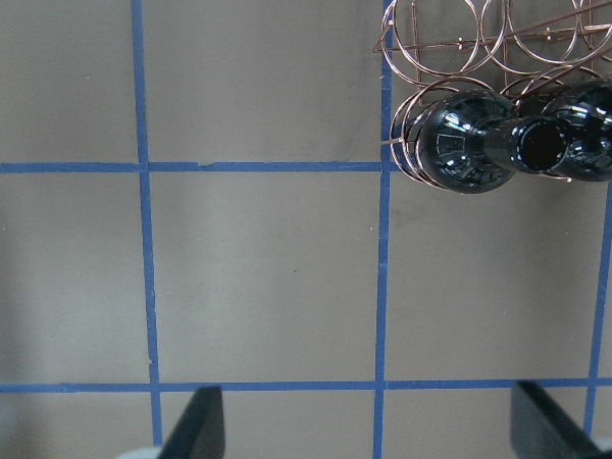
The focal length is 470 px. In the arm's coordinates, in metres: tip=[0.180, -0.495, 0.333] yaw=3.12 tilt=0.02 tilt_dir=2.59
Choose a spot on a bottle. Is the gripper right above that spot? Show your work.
Bottle: pixel (472, 142)
Where the gripper would land: (337, 243)
Offset right in the picture ≈ 0.084 m
Offset up in the picture ≈ 0.092 m
Picture right, in the arm's axes = (cos(yaw), sin(yaw)) = (cos(3.12), sin(3.12)) = (-1.000, 0.022)
Picture up, in the arm's axes = (-sin(yaw), cos(yaw)) = (-0.022, -1.000)
Move = offset right × picture right + offset up × picture up = 0.084 × (-1.000, 0.022) + 0.092 × (-0.022, -1.000) = (-0.086, -0.090) m
Goal = tip + move = (0.180, -0.495) + (-0.086, -0.090) = (0.094, -0.585) m
Distance to move = √((-0.086)² + (-0.090)²) = 0.124 m
Lined up (within 0.02 m)? 0.124 ≥ 0.02, so no
